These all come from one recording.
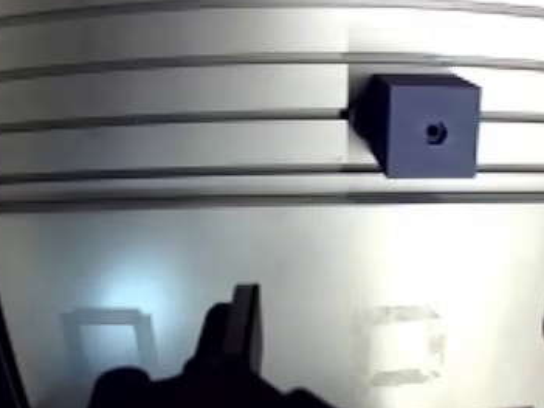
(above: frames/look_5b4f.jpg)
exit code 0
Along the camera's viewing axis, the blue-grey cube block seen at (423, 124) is 45 centimetres out.
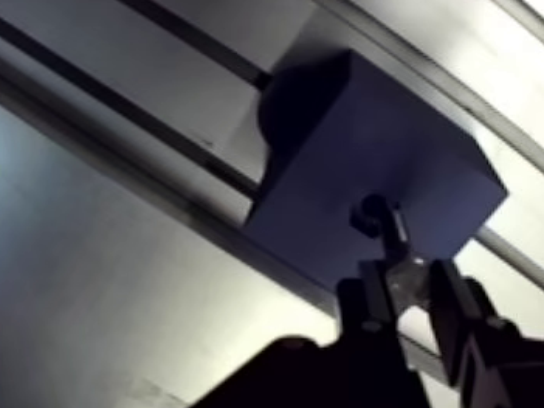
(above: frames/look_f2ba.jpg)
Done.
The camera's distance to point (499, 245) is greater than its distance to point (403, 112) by 9 centimetres.
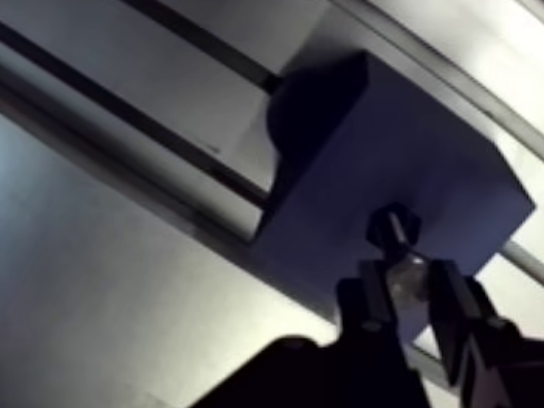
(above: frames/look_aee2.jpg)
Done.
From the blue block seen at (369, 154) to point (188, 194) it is 12 centimetres.
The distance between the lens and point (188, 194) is 29 centimetres.
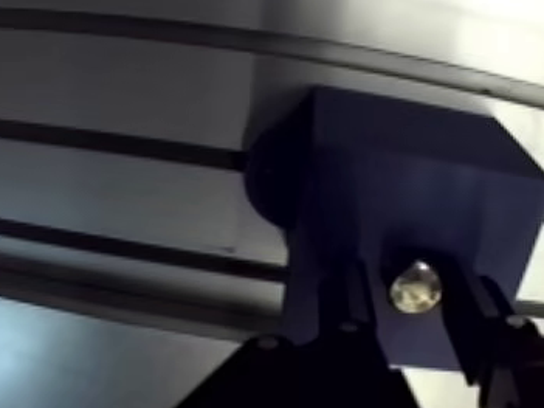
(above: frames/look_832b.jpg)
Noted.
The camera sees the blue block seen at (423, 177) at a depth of 16 centimetres.
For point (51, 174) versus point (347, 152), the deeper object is point (51, 174).
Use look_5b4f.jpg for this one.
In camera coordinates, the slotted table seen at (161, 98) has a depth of 51 centimetres.
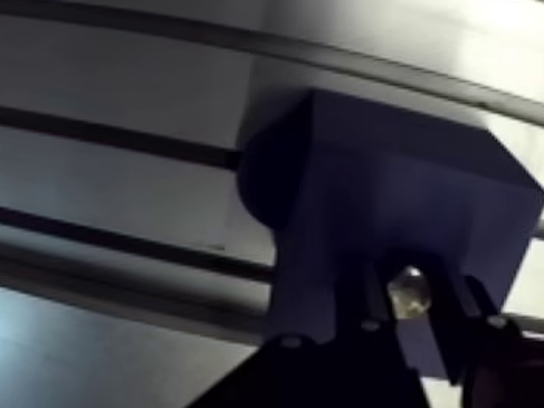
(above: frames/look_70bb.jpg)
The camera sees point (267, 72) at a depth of 23 centimetres.
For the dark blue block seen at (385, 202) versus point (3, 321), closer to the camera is the dark blue block seen at (385, 202).
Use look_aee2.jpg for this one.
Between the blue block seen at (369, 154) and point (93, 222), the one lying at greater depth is point (93, 222).
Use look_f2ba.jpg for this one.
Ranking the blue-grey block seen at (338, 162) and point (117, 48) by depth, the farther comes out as point (117, 48).
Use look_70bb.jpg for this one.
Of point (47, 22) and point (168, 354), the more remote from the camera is point (168, 354).
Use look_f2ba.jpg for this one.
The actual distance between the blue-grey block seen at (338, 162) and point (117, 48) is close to 13 centimetres.
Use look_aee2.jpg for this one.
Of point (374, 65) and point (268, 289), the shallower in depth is point (374, 65).
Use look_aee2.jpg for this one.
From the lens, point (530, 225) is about 27 centimetres away.
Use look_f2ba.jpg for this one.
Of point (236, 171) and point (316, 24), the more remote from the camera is point (236, 171).
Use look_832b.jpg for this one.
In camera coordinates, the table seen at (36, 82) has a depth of 23 centimetres.
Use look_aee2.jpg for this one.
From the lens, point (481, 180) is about 19 centimetres away.
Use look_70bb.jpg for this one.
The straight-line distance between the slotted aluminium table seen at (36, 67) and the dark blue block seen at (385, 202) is 16 centimetres.
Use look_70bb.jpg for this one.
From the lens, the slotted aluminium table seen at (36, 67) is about 23 centimetres away.
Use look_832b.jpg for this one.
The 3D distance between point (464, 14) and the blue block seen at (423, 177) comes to 9 centimetres.
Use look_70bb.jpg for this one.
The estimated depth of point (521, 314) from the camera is 26 centimetres.
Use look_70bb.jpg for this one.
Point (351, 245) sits 18 centimetres from the camera.
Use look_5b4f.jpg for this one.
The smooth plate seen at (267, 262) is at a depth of 55 centimetres.
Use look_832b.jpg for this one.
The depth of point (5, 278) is 27 centimetres.
